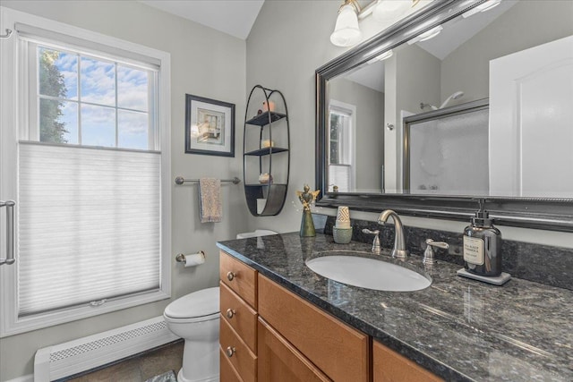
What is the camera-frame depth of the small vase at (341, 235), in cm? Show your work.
Edges: (332, 235), (352, 235)
True size across the line of sight ≈ 9.2 cm
Size in the image = 352 - 332 = 20 px
Focal length ≈ 260 px
Depth = focal length * true size / size in the image = 260 * 9.2 / 20 = 119.6 cm
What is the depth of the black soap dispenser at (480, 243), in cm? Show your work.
Edges: (482, 198), (482, 276)
True size across the line of sight ≈ 22.2 cm
Size in the image = 276 - 198 = 78 px
Depth = focal length * true size / size in the image = 260 * 22.2 / 78 = 74.0 cm
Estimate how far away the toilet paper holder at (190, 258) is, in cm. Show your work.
Edges: (176, 261), (205, 257)
True size across the line of sight ≈ 23.2 cm
Size in the image = sqrt((205 - 176)^2 + (261 - 257)^2) = 29 px
Depth = focal length * true size / size in the image = 260 * 23.2 / 29 = 208.0 cm
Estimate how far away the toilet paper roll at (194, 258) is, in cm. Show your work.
Edges: (184, 263), (205, 256)
True size across the line of sight ≈ 17.4 cm
Size in the image = sqrt((205 - 184)^2 + (263 - 256)^2) = 22 px
Depth = focal length * true size / size in the image = 260 * 17.4 / 22 = 205.6 cm
